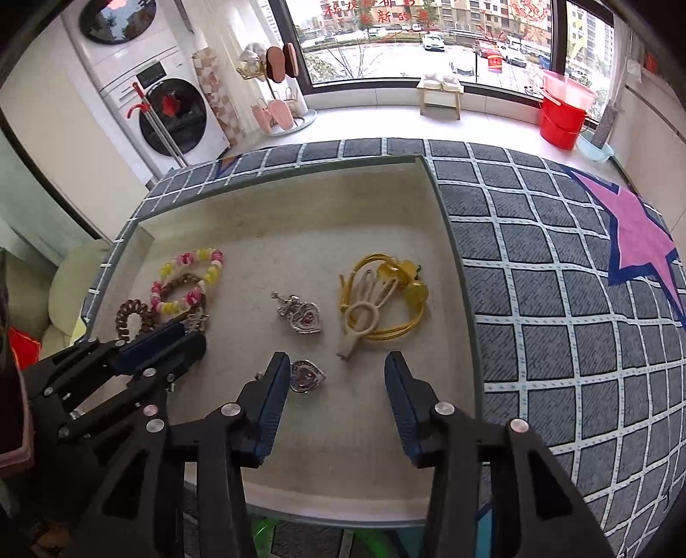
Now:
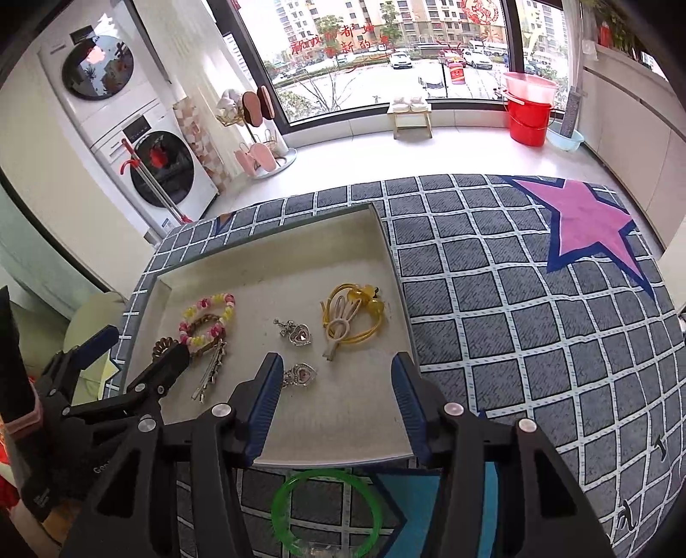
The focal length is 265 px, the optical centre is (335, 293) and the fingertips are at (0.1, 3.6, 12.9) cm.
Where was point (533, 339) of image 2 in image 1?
[592, 364]
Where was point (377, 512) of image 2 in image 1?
out of view
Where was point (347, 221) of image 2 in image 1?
[384, 173]
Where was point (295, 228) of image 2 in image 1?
[313, 173]
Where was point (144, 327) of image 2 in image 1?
[115, 282]
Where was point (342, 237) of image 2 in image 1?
[374, 192]
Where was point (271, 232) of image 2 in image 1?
[282, 176]
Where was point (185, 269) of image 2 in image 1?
[171, 215]
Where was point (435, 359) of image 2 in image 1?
[487, 376]
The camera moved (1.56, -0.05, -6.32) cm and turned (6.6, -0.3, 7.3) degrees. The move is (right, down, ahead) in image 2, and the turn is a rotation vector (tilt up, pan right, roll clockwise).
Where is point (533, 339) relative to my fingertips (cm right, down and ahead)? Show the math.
Match in image 1: (592, 364)
Lens distortion: too large to triangulate
Estimated depth ≈ 15.8 cm
Right of the camera ≈ 15.1 cm
Down from the camera ≈ 3.5 cm
From the fingertips = (right, down, depth) - fingertips = (15.1, 3.5, 15.8) - (0.1, 3.6, 12.9) = (15.0, -0.1, 2.9) cm
If I closed now, would that point be between the fingertips? no
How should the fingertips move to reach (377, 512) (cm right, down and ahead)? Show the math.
Match in image 1: out of view, so can't triangulate
Estimated depth ≈ 12.4 cm
Right of the camera ≈ 2.7 cm
Down from the camera ≈ 14.0 cm
From the fingertips = (right, down, depth) - fingertips = (2.7, 14.0, 12.4) - (0.1, 3.6, 12.9) = (2.6, 10.4, -0.5) cm
If I closed now, would that point be between the fingertips? no
